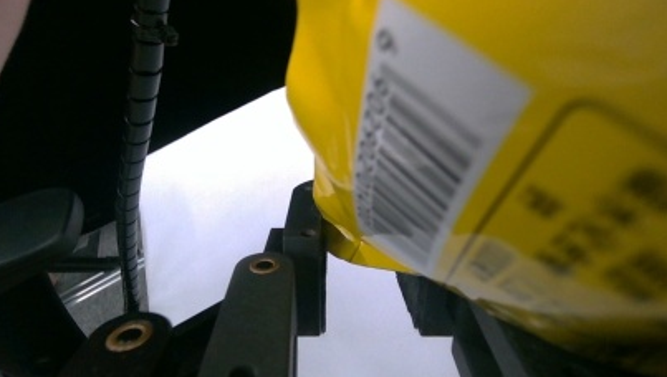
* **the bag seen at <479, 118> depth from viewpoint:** 4 cm
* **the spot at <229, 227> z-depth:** 30 cm
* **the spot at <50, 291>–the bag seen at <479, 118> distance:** 39 cm
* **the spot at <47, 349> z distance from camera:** 32 cm
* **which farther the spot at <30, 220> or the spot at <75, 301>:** The spot at <75, 301>
